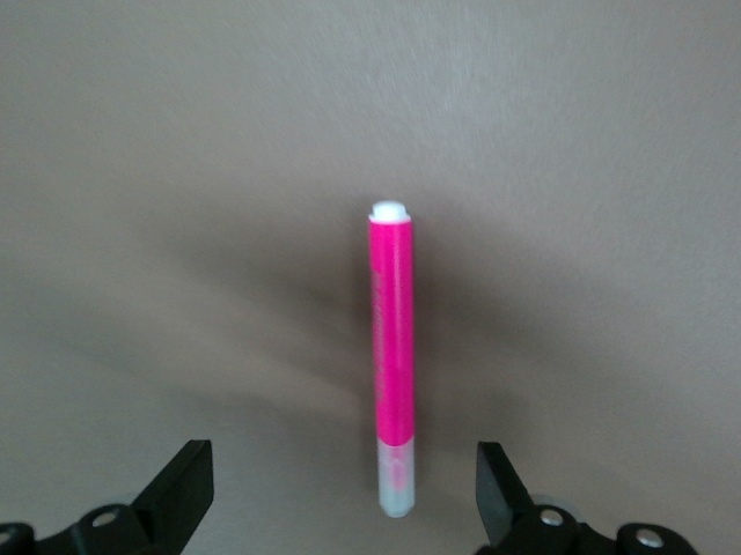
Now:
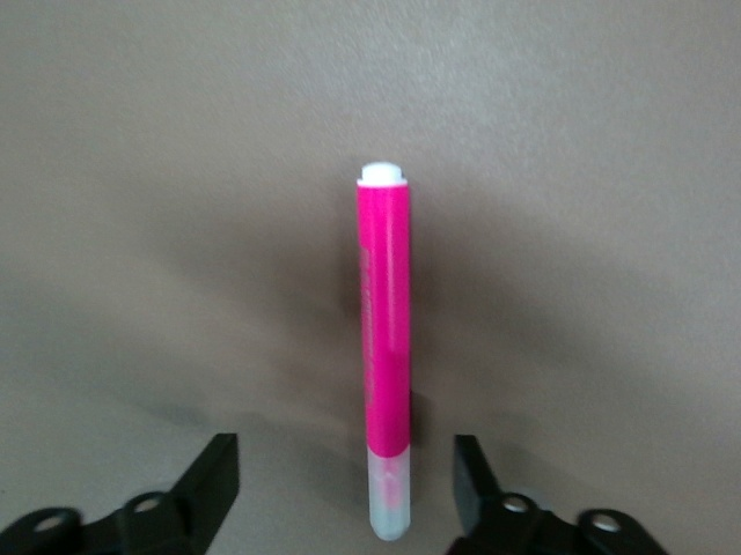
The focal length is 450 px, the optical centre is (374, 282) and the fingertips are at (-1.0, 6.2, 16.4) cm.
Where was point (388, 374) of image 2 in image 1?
[397, 377]
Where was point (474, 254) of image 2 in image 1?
[465, 273]
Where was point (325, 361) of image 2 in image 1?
[334, 352]
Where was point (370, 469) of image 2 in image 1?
[379, 456]
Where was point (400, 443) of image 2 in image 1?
[407, 433]
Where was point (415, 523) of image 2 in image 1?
[418, 499]
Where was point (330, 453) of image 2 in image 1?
[336, 432]
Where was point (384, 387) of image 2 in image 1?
[394, 389]
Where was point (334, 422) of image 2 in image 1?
[338, 404]
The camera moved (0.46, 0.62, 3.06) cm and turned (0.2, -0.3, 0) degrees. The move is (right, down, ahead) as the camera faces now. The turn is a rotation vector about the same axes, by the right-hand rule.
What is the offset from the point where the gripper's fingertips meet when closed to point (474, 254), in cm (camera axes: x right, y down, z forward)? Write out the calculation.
In image 1: (465, 273)
Lens distortion: small
With the camera's turn undone = (465, 273) rotated by (-0.2, 0.3, 0) degrees = (467, 275)
Parallax in y = 275 - 254 = 21 px
Pixels from centre = 275 - 282 = -7 px
Depth = (focal length * move down - pixels from centre * move ahead) / parallax = (450 * 0.62 - (-7) * 3.06) / 21 = (279 - (-21.42)) / 21 = 300.42 / 21 = 14.3 cm
Right of the camera = (x - centre x) * depth / focal length = (474 - 374) * 14.3 / 450 = 3.2 cm
Down from the camera = (y - centre y) * depth / focal length = (254 - 282) * 14.3 / 450 = -0.9 cm
From the fingertips = (right, down, depth) - fingertips = (3.2, -0.9, 14.3) - (-1.0, 6.2, 16.4) = (4.2, -7.1, -2.1) cm
Between the fingers? no
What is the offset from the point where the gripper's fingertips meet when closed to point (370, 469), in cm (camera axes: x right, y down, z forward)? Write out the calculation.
In image 1: (379, 456)
Lens distortion: small, but the shift is too small to rely on once the turn is undone
Estimated depth ≈ 16.4 cm
Right of the camera = (x - centre x) * depth / focal length = (370 - 374) * 16.4 / 450 = -0.1 cm
Down from the camera = (y - centre y) * depth / focal length = (469 - 282) * 16.4 / 450 = 6.8 cm
From the fingertips = (right, down, depth) - fingertips = (-0.1, 6.8, 16.4) - (-1.0, 6.2, 16.4) = (0.9, 0.6, 0.0) cm
Between the fingers? yes
